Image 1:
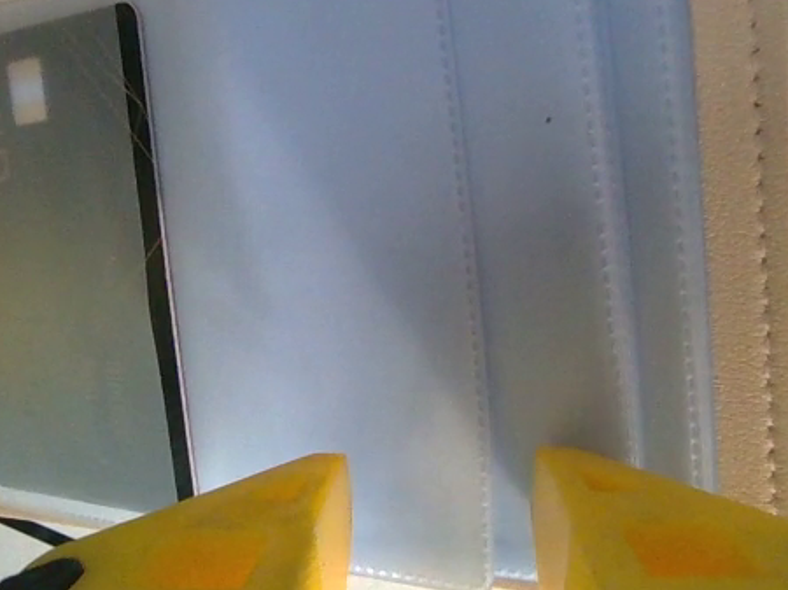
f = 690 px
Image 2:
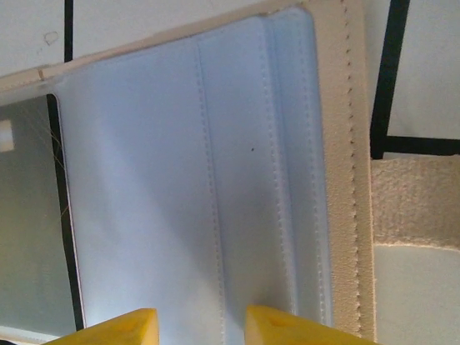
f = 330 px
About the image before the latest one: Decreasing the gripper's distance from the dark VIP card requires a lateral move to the left.
